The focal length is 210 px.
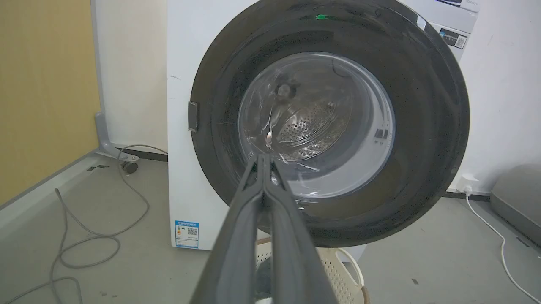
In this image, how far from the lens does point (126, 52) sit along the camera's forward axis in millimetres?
887

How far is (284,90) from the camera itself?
471mm

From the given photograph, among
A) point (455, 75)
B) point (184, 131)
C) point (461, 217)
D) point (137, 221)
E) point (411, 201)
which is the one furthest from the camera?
point (461, 217)

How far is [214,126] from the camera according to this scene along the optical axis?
0.447 meters

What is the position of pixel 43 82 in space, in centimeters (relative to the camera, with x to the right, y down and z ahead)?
(-77.8, -22.8, 66.5)

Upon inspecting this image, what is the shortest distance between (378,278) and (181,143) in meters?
0.764

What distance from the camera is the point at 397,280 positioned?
691 millimetres

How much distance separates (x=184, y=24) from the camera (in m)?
0.385

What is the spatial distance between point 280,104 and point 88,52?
0.899 metres

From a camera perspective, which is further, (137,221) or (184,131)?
(137,221)

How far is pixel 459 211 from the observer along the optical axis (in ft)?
3.672

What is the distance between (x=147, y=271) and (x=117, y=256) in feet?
0.384

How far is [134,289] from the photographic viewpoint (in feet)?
1.760

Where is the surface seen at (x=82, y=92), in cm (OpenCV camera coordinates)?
(-78.4, -23.4, 83.4)

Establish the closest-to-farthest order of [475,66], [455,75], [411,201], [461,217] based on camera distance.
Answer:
1. [455,75]
2. [411,201]
3. [475,66]
4. [461,217]

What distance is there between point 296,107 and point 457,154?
314 mm

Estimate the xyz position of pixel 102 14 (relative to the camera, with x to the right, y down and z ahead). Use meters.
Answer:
(-0.699, -0.559, 0.820)

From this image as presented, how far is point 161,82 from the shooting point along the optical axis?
0.950m

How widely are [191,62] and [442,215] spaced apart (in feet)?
4.518

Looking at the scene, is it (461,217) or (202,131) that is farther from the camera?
(461,217)

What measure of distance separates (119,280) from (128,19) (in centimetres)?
96.9

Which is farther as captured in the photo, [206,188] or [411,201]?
[206,188]

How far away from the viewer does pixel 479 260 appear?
0.815 meters
